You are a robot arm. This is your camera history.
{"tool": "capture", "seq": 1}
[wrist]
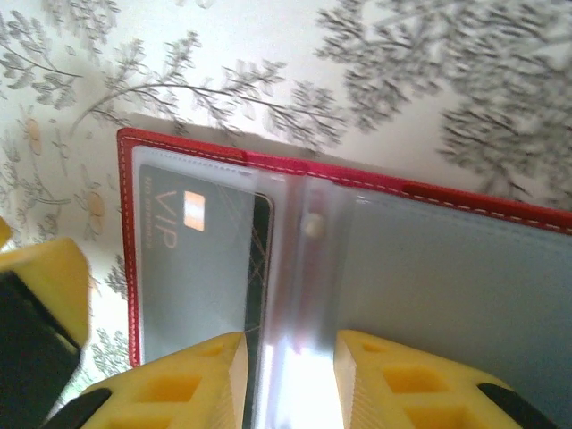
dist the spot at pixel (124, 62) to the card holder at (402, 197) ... 108 mm
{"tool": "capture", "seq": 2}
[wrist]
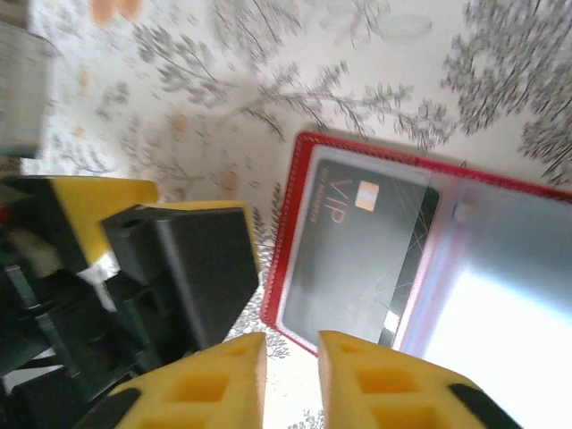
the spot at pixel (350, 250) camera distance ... 151 mm
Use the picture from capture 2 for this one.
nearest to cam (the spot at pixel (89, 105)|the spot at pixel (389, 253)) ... the spot at pixel (389, 253)
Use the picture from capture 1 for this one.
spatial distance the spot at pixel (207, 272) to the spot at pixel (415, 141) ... 78 mm
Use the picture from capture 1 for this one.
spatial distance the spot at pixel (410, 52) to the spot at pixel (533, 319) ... 59 mm
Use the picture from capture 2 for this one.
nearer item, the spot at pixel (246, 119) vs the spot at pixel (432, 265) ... the spot at pixel (432, 265)
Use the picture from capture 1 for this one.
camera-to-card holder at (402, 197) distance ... 78 mm
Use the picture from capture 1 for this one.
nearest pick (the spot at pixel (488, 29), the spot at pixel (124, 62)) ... the spot at pixel (488, 29)
